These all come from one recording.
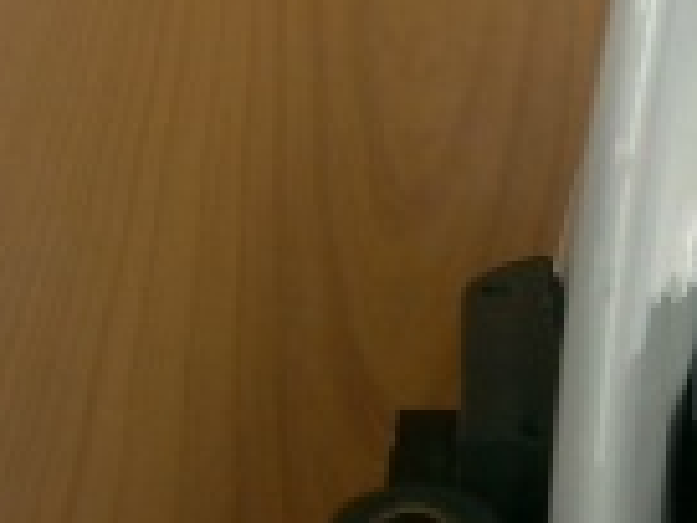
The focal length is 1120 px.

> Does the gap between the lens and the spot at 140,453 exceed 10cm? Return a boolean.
true
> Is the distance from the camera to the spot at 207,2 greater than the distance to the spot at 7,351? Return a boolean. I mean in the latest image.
true
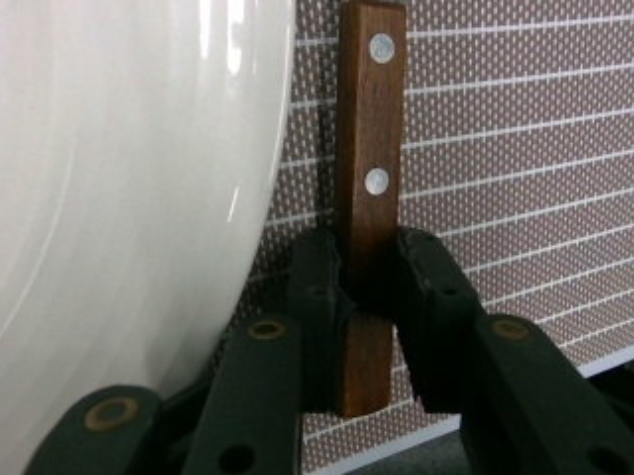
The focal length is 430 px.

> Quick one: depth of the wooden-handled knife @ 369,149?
8.2cm
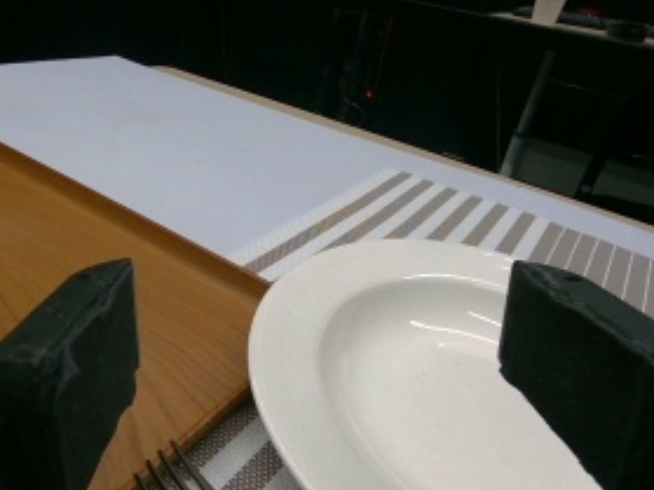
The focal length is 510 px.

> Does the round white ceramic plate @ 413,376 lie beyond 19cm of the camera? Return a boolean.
true
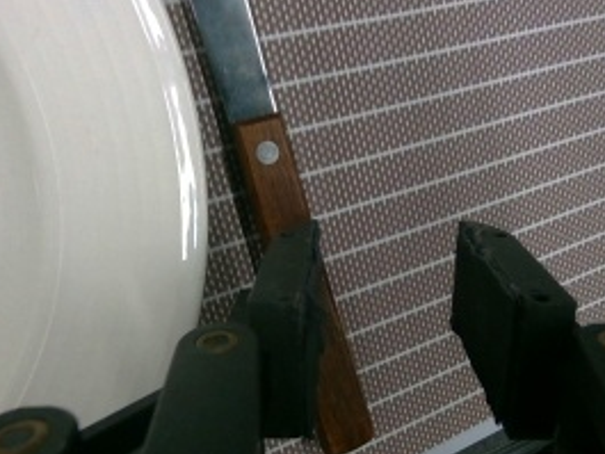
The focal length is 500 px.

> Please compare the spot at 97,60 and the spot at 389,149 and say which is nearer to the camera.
the spot at 97,60
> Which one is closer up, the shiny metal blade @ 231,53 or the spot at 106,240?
the spot at 106,240
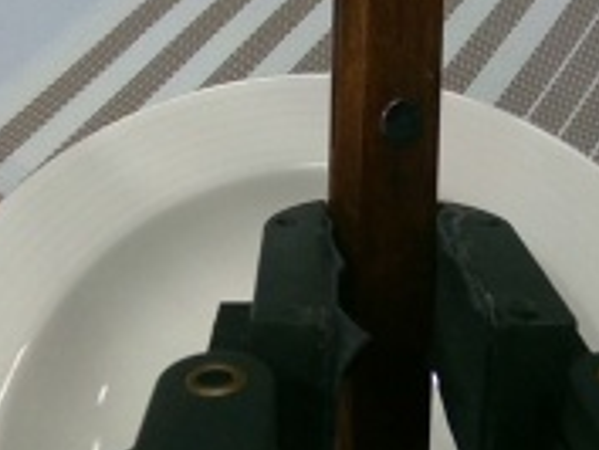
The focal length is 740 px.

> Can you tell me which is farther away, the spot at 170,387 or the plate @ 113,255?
the plate @ 113,255
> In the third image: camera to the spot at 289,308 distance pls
22.7cm
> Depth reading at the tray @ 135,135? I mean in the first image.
22.5cm
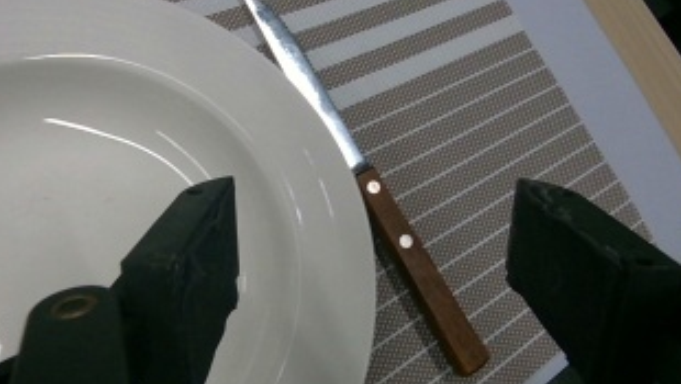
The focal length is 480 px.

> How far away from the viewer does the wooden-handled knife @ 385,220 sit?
21.0cm
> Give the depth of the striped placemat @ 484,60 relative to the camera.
26.6cm
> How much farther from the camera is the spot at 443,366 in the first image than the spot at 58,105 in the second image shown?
16.7cm
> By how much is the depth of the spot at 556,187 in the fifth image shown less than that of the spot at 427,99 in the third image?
170.4cm
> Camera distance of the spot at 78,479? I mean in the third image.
6.6cm
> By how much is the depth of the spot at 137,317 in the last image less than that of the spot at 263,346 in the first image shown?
15.0cm
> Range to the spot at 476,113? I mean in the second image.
11.1cm
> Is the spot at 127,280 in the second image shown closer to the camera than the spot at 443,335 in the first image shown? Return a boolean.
true
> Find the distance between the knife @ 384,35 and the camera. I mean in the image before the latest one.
8.6cm
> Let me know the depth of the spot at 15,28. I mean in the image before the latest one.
28.2cm
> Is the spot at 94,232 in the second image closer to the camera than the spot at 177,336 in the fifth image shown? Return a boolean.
true
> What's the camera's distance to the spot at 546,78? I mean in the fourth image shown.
16.1cm
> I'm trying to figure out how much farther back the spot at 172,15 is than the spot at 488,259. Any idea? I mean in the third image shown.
102.8cm
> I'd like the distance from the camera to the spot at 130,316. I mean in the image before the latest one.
20.4cm
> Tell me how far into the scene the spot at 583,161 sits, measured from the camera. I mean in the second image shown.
12.7cm
